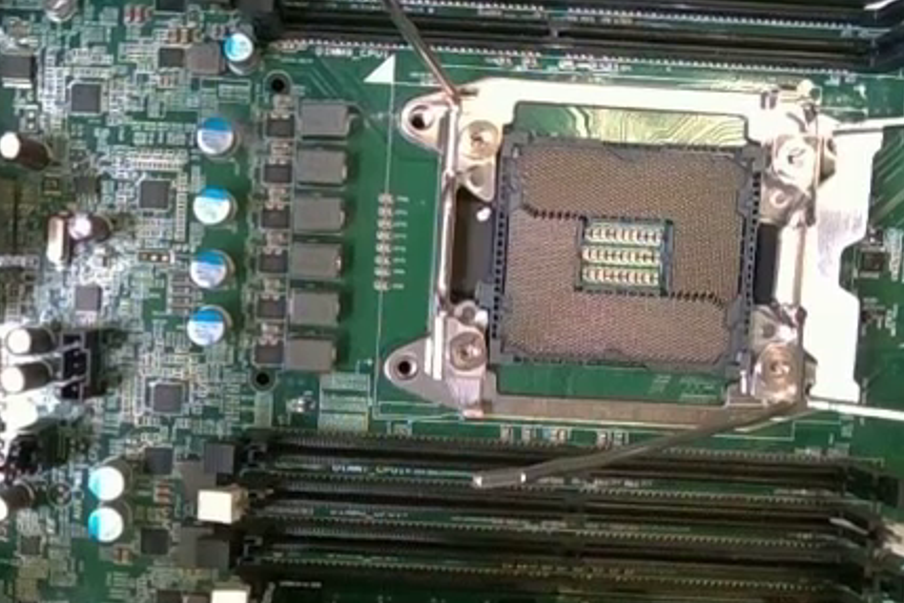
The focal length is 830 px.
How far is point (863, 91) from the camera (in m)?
0.185
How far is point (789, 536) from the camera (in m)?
0.188
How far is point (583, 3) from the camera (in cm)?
18.2
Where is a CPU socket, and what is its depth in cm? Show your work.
Position in the image: (650, 251)
Endpoints: (437, 241), (838, 260)
Size in pixels = √((838 − 437)² + (260 − 241)²) = 401 px
True size ≈ 8.6 cm
Distance = focal length × true size ÷ size in pixels = 830 × 8.6 ÷ 401 = 17.8 cm
